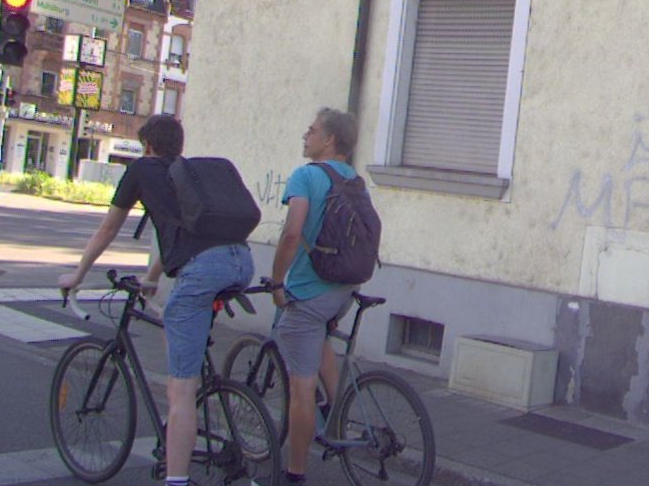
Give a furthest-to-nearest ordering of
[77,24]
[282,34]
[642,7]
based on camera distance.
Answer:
[77,24] > [282,34] > [642,7]

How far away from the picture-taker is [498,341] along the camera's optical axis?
771cm

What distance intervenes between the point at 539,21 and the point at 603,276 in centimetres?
210

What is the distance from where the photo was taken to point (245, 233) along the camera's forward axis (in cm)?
460

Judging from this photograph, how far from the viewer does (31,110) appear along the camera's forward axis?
207 feet

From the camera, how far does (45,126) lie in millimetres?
63820

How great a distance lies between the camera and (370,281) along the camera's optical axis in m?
5.13

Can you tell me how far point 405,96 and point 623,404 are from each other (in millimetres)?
3431

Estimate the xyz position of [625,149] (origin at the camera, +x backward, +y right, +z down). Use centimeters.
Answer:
(-727, 228, -69)

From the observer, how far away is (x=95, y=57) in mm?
36368

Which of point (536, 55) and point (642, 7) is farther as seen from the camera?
point (536, 55)

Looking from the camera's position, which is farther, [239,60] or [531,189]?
[239,60]

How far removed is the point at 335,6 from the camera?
951 centimetres

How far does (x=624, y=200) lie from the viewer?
7.25 m

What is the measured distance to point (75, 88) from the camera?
3602cm

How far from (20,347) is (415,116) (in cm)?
375

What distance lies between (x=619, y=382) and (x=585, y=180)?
1.54 metres

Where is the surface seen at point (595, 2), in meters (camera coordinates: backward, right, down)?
(-7.50, 2.11, -1.83)

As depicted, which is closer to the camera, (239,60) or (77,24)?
(239,60)

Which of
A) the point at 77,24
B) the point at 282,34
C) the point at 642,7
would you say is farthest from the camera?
the point at 77,24

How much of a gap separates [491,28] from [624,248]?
2.33 meters

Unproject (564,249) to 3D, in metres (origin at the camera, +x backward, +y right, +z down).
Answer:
(-7.63, 1.89, 0.05)

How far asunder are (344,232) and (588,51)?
3.44 metres
